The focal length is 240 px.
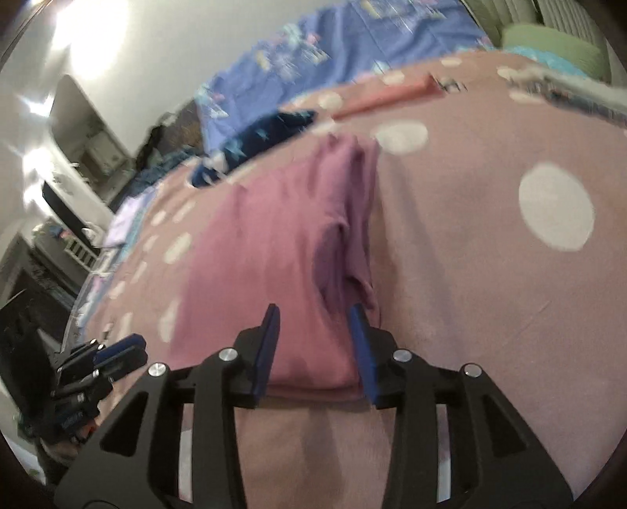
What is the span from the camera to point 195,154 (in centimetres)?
116.7

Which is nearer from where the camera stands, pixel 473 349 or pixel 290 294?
pixel 473 349

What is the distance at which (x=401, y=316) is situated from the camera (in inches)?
4.91

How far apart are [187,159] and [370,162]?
1232mm

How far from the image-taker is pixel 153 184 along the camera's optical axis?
3.468 feet

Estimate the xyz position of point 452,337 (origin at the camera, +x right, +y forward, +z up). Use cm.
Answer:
(7.0, 10.2, -4.6)

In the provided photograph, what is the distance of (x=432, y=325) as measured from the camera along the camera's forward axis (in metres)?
0.111

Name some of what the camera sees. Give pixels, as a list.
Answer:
- garment (267,251)

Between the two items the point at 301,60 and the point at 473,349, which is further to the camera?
the point at 301,60

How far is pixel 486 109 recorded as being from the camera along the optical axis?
181 mm

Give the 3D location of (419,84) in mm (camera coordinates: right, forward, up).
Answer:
(160, 278, 247)

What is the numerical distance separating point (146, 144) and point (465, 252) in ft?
5.762

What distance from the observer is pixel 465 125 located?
0.605 ft

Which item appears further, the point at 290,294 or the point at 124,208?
the point at 124,208

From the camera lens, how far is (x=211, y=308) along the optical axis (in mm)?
195

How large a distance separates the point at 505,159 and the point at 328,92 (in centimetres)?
62.9

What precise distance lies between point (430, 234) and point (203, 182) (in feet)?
2.110

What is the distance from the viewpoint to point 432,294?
12.2cm
